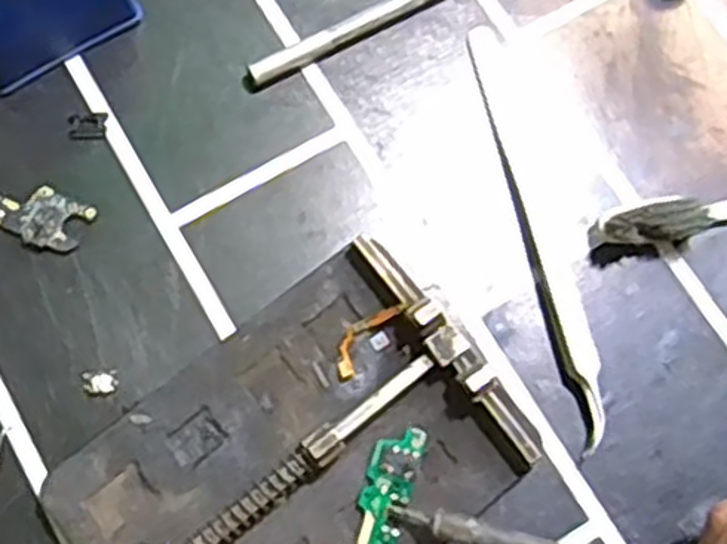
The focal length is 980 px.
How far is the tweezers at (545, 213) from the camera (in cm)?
32.6
